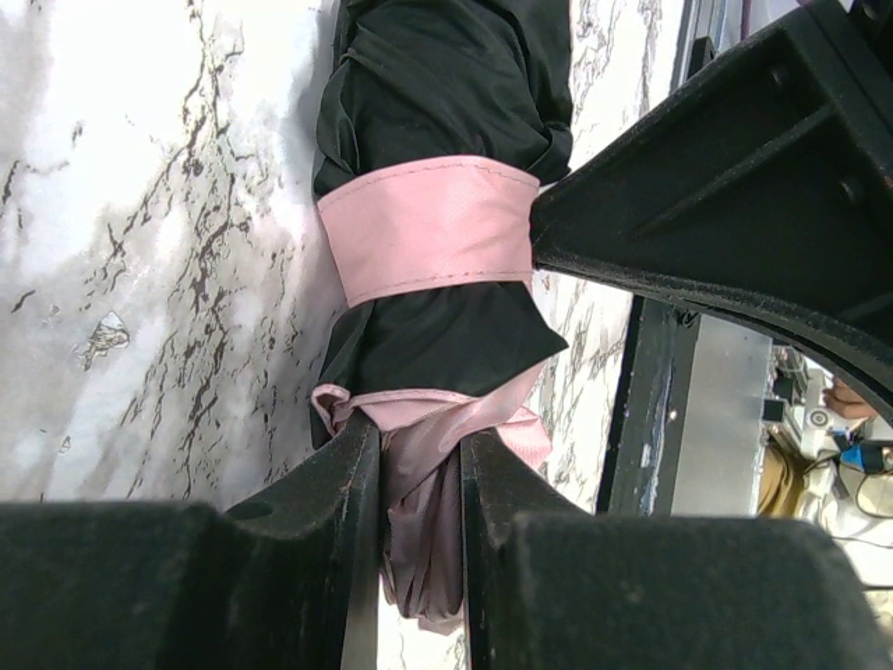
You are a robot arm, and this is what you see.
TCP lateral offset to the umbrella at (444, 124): 0.2 in to the right
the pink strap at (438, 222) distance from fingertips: 2.0 in
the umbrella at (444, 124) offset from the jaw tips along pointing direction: 1.6 in
